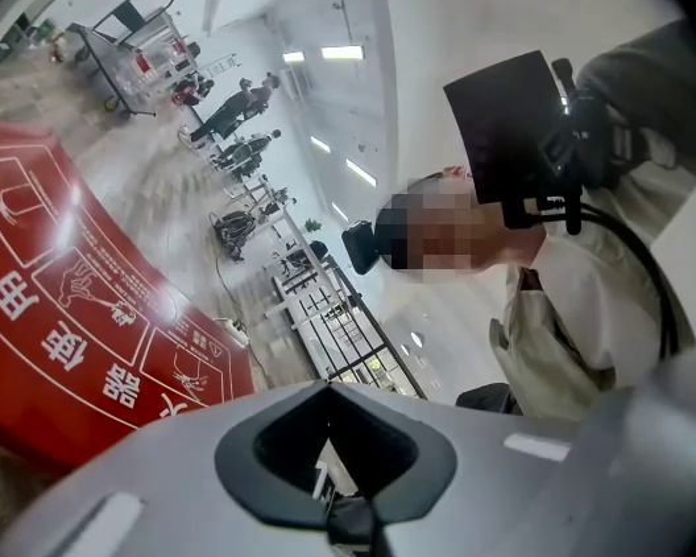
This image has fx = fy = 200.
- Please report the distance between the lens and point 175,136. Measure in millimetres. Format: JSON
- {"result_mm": 1770}
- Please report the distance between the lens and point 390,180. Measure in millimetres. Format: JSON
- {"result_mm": 2547}
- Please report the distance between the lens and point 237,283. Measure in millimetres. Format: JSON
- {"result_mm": 1684}
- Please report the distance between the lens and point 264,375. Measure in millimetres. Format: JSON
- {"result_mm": 1220}
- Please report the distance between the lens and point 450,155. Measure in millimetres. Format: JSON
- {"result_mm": 2470}
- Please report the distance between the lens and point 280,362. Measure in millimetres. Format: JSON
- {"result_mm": 1598}
